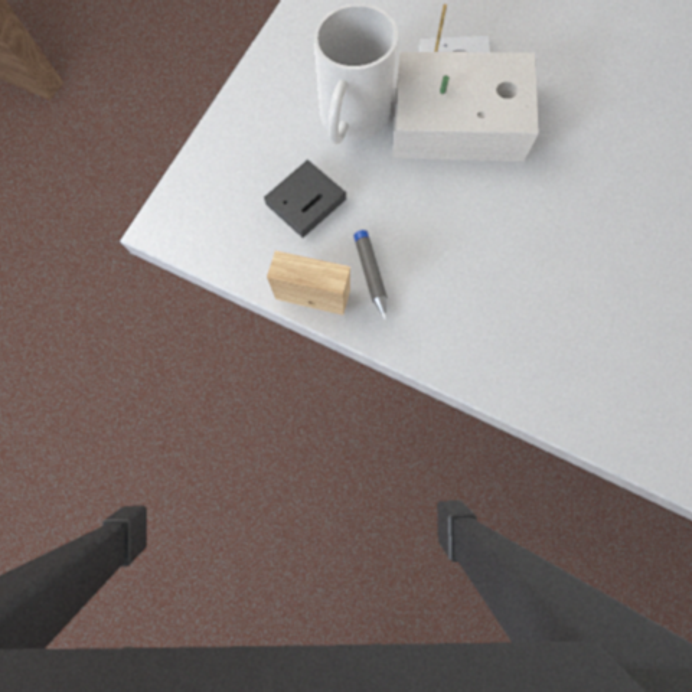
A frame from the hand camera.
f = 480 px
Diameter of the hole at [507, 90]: 0.8 inches
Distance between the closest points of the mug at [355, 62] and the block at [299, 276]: 5.1 inches
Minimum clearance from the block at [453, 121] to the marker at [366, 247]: 3.7 inches
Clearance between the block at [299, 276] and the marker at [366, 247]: 0.6 inches
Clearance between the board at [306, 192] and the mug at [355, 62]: 1.1 inches
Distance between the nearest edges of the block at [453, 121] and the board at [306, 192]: 2.7 inches
